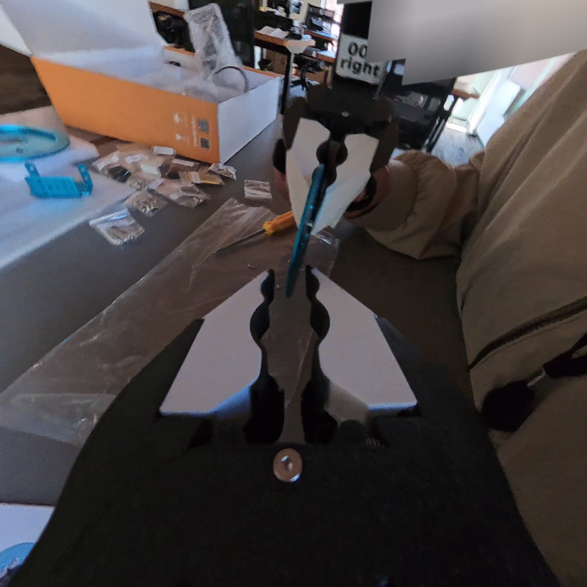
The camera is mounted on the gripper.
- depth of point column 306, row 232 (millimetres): 144
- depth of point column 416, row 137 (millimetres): 1931
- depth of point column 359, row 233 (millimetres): 355
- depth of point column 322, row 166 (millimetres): 152
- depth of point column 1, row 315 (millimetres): 196
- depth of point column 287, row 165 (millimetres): 170
